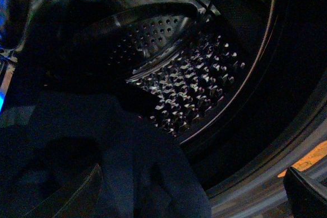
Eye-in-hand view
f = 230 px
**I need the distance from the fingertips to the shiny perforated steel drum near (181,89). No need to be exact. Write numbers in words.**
seventeen inches

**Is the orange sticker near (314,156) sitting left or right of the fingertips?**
right

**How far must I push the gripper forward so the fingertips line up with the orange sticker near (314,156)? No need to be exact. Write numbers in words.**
four inches

